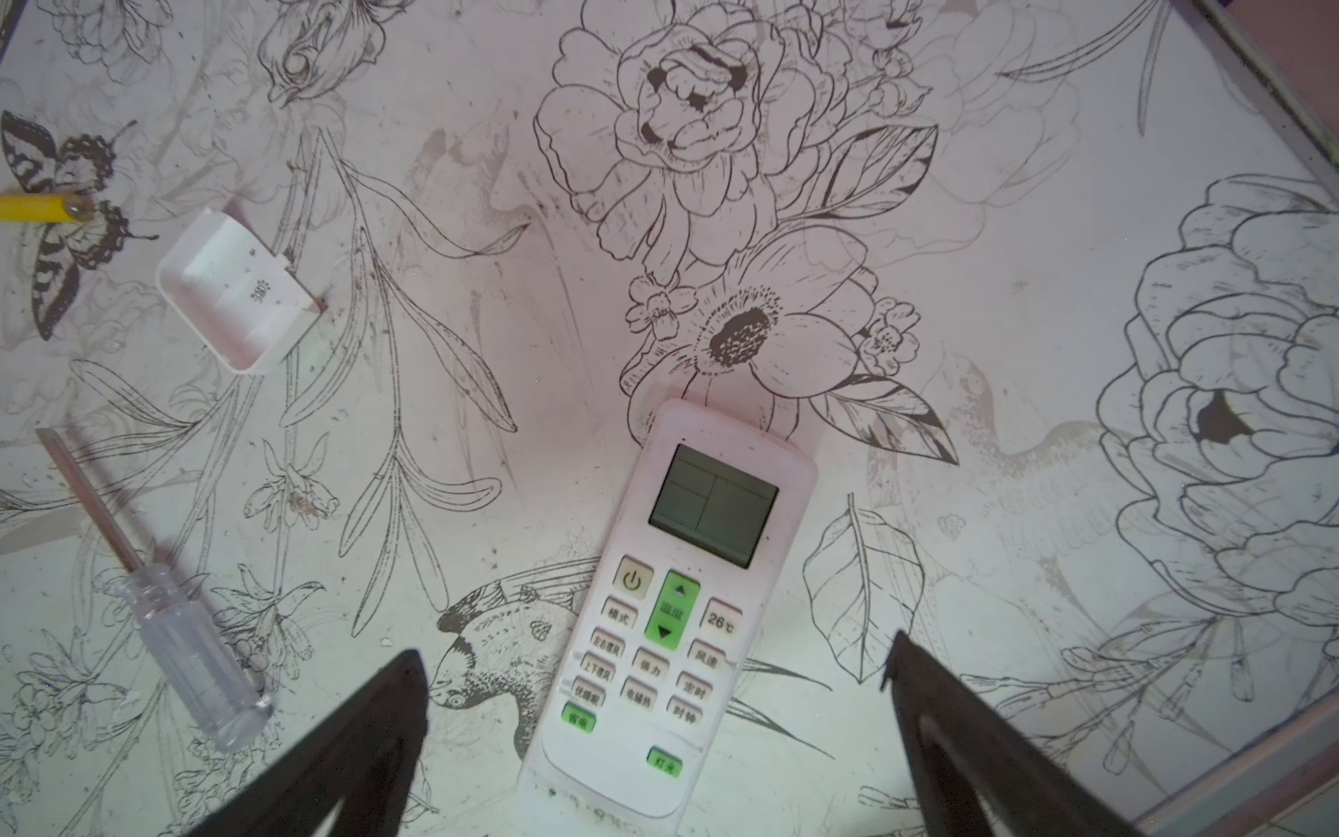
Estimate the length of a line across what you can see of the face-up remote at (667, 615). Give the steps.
Real size ≈ 5.4 cm
Edge pixels: (591, 586), (749, 647)
Apparent size = sqrt((749 - 591)^2 + (647 - 586)^2) = 169 px
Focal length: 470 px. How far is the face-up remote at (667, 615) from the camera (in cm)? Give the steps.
Distance = focal length * real size / apparent size = 470 * 5.4 / 169 = 15.0 cm
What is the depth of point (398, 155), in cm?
18.1
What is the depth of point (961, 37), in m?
0.159
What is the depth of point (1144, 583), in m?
0.153
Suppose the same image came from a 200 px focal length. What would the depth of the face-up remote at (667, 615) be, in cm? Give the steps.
Distance = focal length * real size / apparent size = 200 * 5.4 / 169 = 6.4 cm
